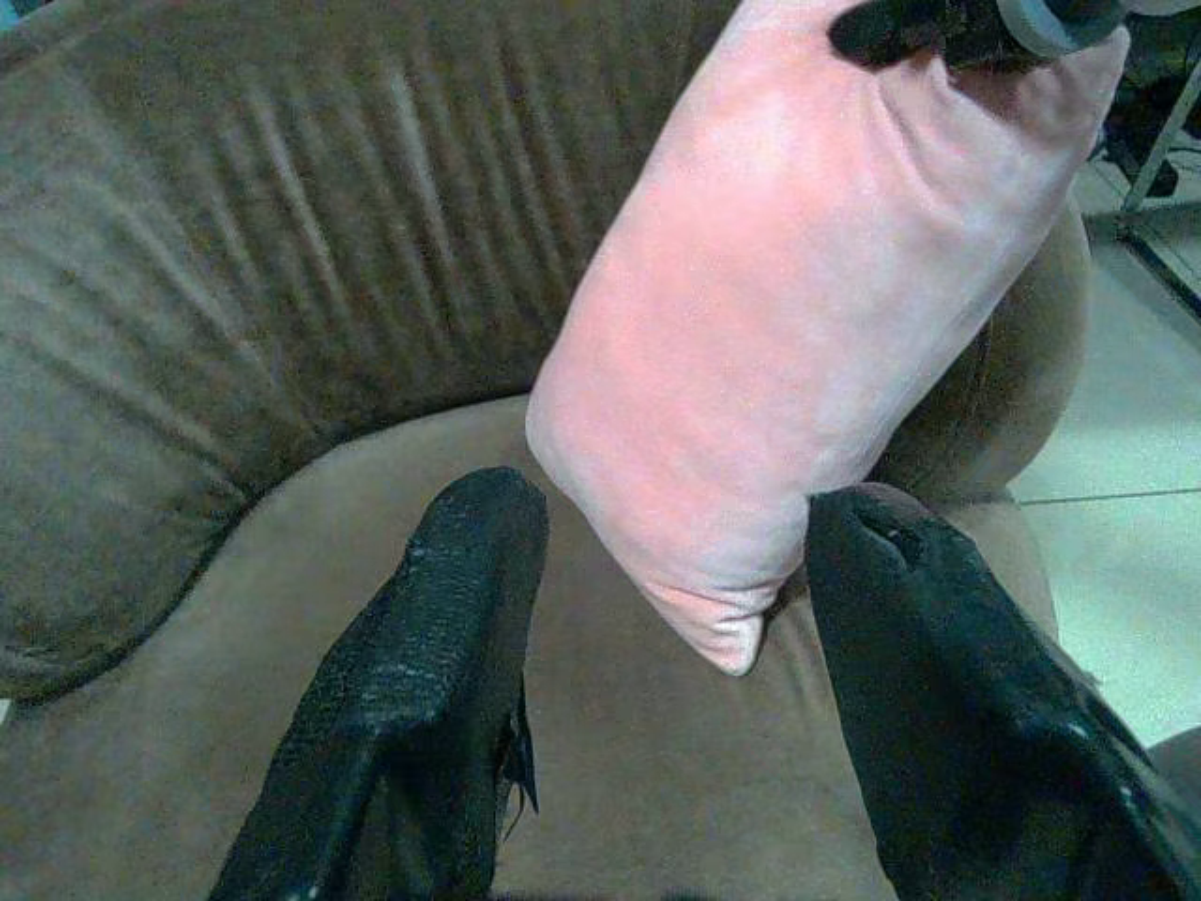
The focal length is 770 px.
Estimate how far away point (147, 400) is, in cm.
56.2
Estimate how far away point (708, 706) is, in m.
0.474
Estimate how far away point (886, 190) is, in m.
0.367
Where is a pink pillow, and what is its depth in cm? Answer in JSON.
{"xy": [828, 224], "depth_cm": 38.6}
